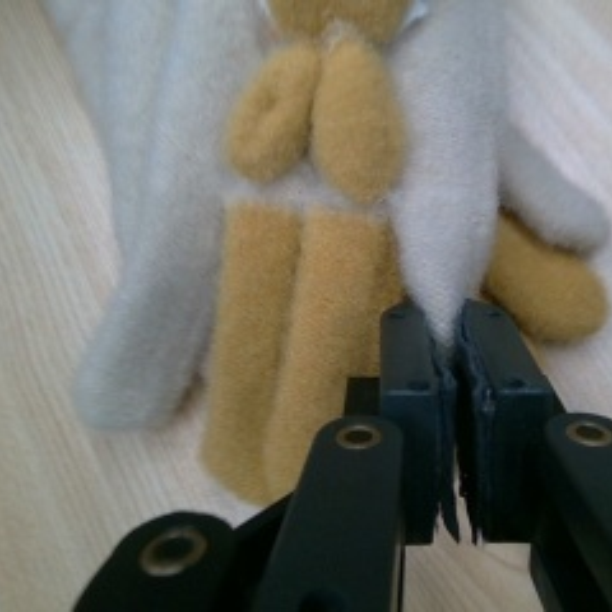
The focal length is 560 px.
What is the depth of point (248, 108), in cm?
11.0
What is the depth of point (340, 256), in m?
0.104
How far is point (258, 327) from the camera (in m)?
0.104
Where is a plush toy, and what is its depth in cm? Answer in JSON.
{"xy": [312, 144], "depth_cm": 11.2}
